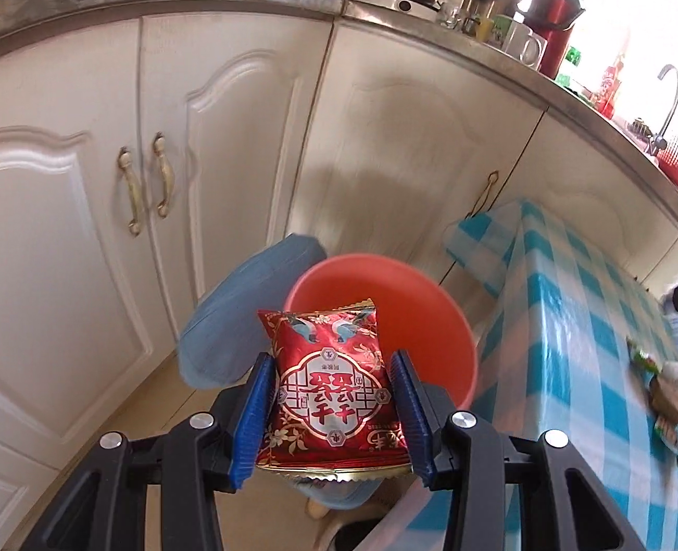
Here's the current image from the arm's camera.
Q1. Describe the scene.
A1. A black gripper with blue inner pads holds a shiny red packet over an open reddish bin in a kitchen. Behind it are pale cabinets with brass-coloured handles, under a counter holding mugs, bottles and other items. On the right is a table covered with a blue-and-white checked cloth.

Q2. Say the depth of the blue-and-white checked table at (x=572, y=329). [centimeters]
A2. The camera is 27.0 centimetres from the blue-and-white checked table at (x=572, y=329).

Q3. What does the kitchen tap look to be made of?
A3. Shiny metal

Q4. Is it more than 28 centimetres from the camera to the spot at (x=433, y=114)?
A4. Yes

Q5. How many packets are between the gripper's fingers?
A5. Just one

